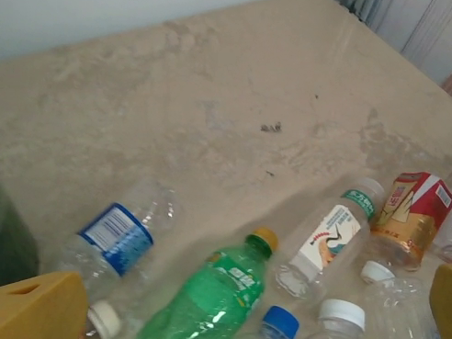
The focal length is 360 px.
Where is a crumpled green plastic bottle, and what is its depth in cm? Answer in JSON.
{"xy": [205, 302], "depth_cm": 28.6}
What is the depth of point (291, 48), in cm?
59.6
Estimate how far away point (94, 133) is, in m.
0.432
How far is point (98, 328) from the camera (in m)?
0.283
